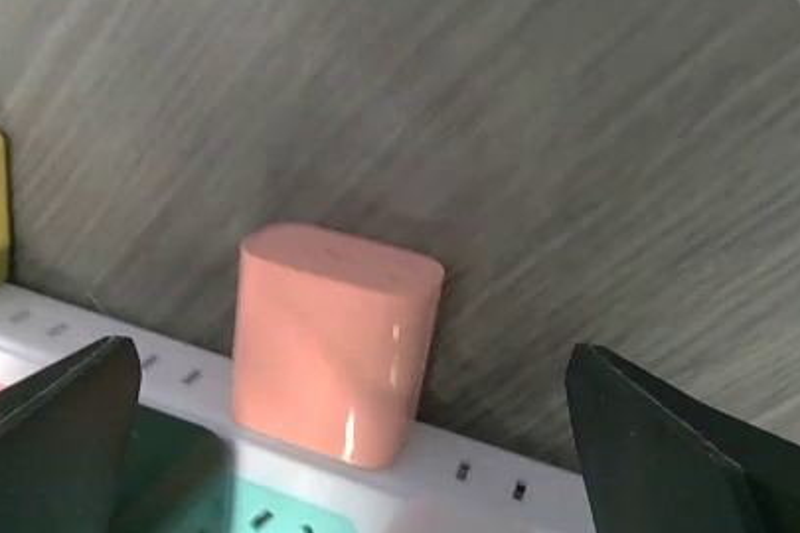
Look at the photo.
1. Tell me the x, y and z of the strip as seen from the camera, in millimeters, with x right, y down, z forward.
[44, 49, 172]
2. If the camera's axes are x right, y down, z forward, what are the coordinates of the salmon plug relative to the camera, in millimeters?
[-6, 16, 158]
